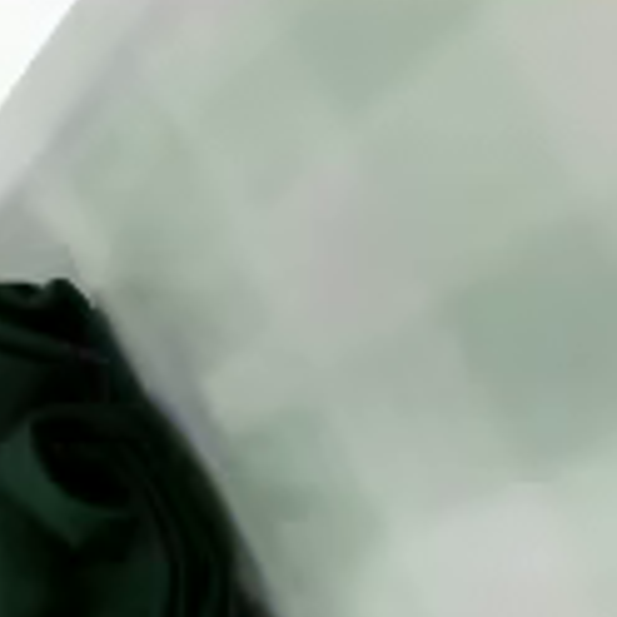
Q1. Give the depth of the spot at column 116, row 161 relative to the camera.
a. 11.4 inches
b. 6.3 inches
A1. a. 11.4 inches

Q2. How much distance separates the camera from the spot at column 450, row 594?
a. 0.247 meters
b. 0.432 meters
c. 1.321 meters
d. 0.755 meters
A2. a. 0.247 meters

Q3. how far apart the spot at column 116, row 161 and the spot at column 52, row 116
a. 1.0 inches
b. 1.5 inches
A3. a. 1.0 inches

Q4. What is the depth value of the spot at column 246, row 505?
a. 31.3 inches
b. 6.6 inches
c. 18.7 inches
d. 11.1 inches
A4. d. 11.1 inches

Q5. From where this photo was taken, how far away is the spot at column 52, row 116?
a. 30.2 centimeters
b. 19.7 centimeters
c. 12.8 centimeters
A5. a. 30.2 centimeters

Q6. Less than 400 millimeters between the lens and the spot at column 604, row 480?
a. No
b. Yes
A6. b. Yes

